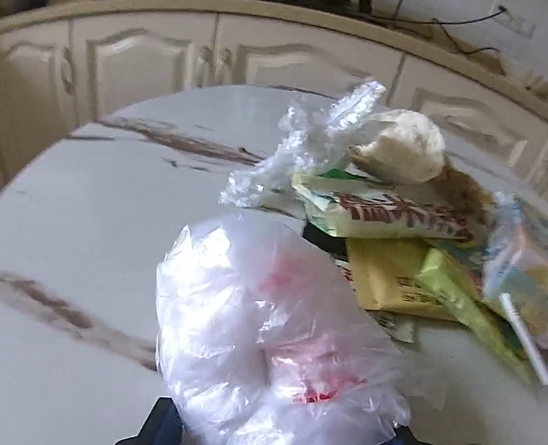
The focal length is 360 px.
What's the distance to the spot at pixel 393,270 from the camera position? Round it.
18 centimetres.

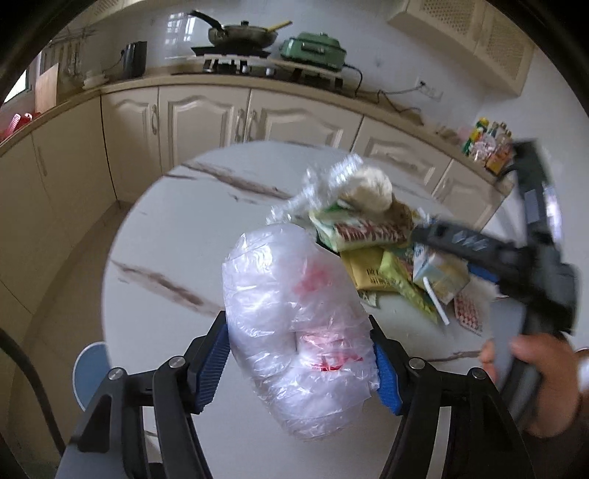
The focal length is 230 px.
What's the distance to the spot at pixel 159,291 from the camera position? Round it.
16 centimetres.

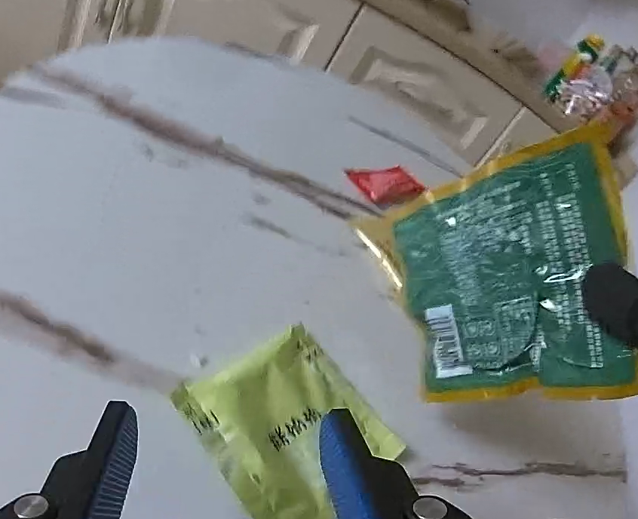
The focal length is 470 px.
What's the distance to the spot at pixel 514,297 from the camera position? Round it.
21 centimetres.

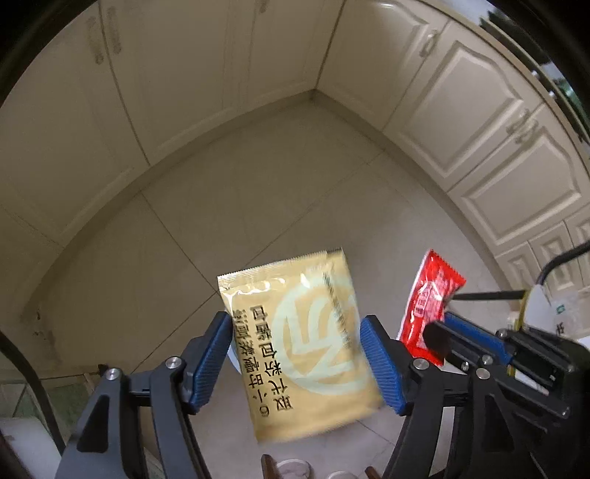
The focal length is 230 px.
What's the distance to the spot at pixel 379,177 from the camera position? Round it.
96 centimetres.

